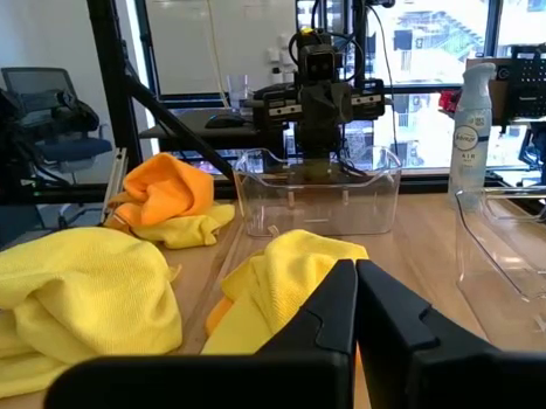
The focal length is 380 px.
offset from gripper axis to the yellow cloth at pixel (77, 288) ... left 0.228 meters / down 0.125 meters
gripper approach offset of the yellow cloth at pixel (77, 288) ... 0.194 meters
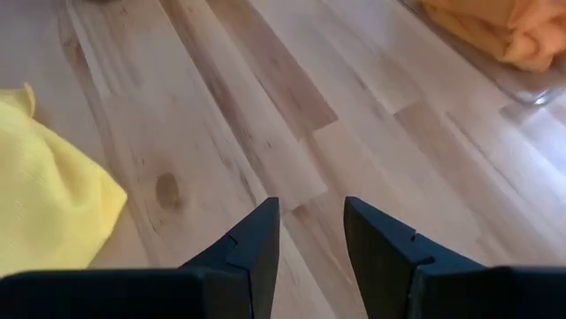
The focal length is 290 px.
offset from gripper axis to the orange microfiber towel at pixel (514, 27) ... right 0.191 meters / up 0.077 meters
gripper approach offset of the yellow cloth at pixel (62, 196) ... 0.059 meters
